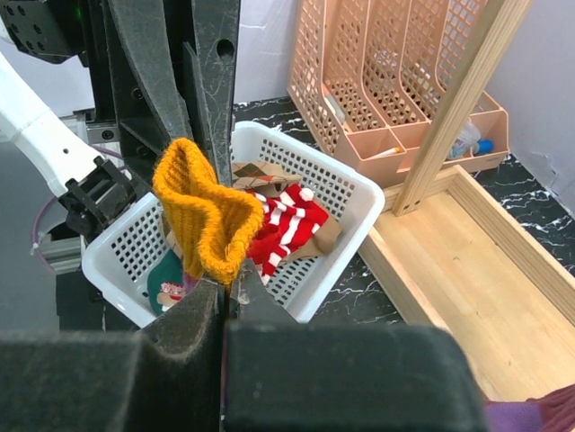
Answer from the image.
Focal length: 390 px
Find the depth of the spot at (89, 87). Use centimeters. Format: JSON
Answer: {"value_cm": 70.1}
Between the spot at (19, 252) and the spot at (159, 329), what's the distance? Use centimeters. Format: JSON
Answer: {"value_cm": 59.9}
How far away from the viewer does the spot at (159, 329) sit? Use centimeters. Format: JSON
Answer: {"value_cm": 7.6}
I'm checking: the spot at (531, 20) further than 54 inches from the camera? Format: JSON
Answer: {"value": false}
